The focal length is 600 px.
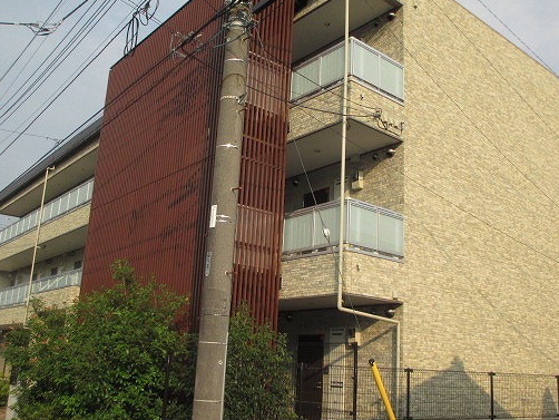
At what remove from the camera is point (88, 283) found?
17.9 m

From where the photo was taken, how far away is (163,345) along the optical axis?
34.8 ft

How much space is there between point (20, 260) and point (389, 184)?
24.1 m

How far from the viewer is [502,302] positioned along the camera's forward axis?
49.7 ft

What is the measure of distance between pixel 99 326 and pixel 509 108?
13124mm

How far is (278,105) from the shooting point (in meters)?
13.7

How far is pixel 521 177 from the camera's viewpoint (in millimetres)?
17213

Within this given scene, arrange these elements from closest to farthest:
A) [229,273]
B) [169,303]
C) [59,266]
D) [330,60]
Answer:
[229,273] → [169,303] → [330,60] → [59,266]

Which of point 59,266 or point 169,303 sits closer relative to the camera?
point 169,303

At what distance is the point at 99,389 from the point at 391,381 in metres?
5.72

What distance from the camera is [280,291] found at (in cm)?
1295

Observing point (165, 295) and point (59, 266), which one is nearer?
point (165, 295)

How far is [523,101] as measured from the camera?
1826 centimetres

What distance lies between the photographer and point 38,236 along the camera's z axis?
25.7 m

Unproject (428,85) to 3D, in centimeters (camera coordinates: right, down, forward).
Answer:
(375, -315, 1502)

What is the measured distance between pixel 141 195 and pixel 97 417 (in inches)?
270

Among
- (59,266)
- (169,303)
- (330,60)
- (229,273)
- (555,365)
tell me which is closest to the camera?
(229,273)

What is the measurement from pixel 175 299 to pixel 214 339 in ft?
15.7

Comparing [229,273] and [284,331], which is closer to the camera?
[229,273]

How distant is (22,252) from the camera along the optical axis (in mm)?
28360

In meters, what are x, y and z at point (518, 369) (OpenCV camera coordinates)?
(6.14, 4.09, 15.13)

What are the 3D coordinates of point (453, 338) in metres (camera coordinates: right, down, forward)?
(4.00, 2.94, 13.55)

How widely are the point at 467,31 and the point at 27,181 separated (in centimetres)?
2309
